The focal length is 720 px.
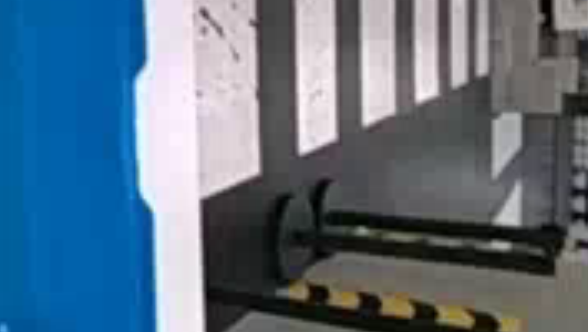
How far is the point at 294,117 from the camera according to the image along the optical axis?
2716mm

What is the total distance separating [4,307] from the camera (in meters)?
0.425

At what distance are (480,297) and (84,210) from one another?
238.1 cm

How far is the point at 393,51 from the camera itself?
3.834 metres

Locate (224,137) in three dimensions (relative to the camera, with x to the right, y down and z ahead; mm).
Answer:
(-220, -89, 2225)

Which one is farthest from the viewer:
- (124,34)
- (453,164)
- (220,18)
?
(453,164)

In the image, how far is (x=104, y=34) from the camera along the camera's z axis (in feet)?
1.325

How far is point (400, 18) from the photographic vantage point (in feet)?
12.885

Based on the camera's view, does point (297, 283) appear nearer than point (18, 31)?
No

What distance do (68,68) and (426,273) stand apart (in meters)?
2.547

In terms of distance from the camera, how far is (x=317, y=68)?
2.892m

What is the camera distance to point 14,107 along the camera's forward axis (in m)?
0.416

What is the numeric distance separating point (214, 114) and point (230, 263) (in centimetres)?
50.1

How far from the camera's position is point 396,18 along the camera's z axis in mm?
3843

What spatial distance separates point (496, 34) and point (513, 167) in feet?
6.086

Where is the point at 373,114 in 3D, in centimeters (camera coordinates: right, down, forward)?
(37.6, -25.7, 358.3)

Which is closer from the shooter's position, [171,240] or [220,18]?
[171,240]

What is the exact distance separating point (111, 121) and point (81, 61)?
0.040m

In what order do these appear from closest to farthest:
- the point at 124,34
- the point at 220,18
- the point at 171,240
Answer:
the point at 124,34, the point at 171,240, the point at 220,18

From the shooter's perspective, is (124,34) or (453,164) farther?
(453,164)

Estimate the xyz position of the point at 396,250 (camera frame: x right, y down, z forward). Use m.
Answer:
(0.338, 0.282, 2.542)

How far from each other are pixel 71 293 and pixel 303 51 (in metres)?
2.390

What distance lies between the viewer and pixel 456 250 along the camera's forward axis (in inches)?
97.39
